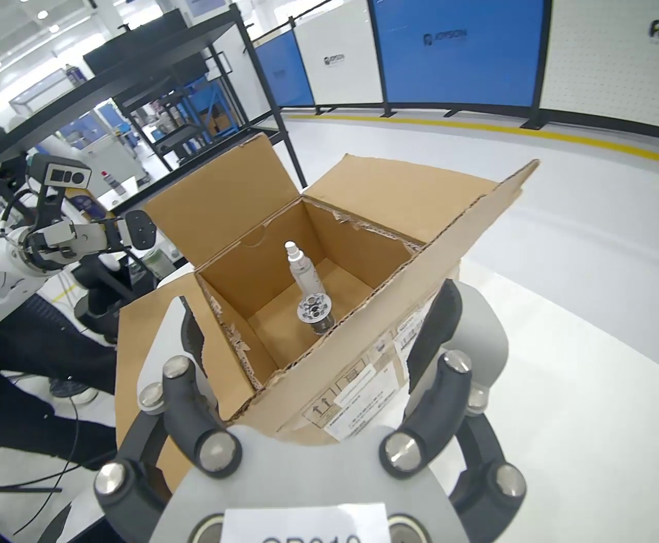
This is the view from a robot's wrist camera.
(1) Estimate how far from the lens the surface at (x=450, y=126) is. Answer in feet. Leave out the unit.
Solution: 7
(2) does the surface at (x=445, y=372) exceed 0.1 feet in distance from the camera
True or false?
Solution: true
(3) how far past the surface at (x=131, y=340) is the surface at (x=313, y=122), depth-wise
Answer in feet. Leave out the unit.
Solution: 10
